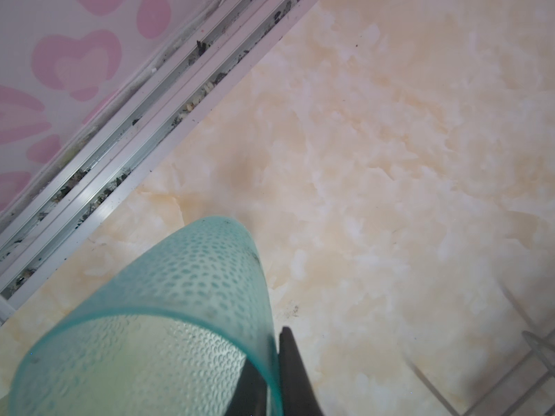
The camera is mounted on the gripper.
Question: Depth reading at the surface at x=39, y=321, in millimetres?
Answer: 192

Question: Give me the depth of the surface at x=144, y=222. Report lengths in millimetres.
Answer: 192

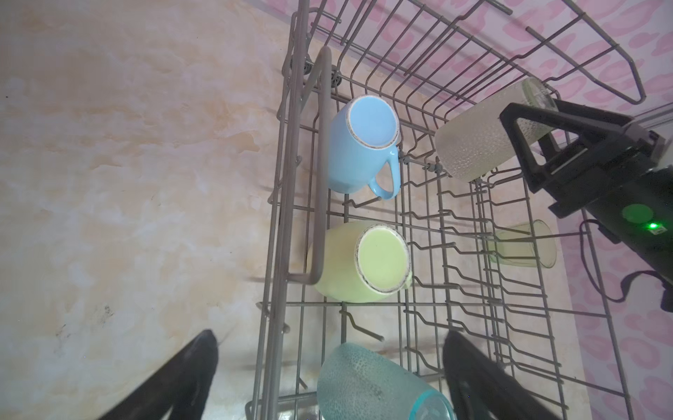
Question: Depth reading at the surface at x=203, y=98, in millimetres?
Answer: 308

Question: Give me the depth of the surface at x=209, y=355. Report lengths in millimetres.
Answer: 89

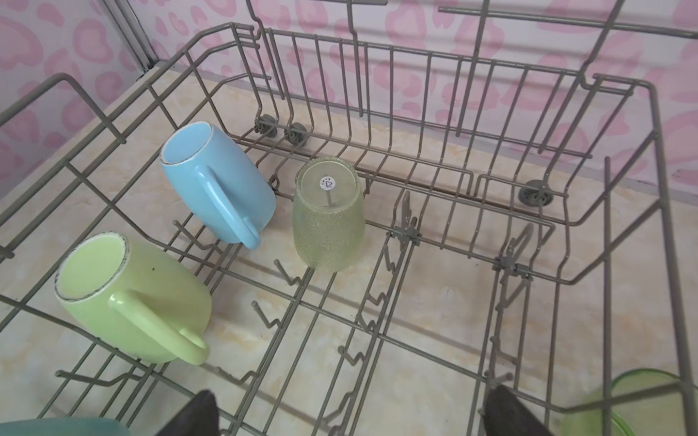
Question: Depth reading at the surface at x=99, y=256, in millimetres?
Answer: 249

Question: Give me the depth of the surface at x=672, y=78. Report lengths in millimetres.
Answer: 347

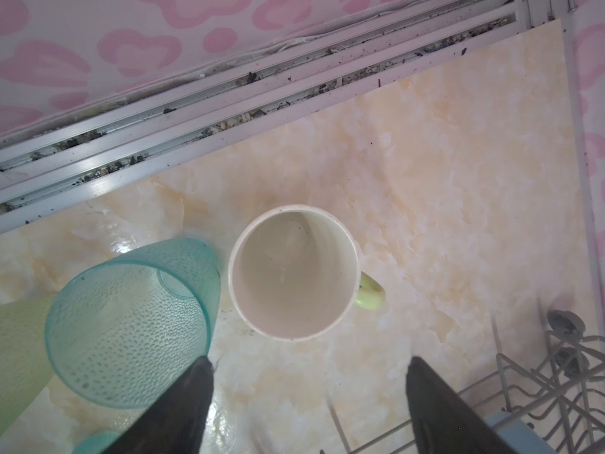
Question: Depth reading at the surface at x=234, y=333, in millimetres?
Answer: 264

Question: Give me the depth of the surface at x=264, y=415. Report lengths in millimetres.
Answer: 283

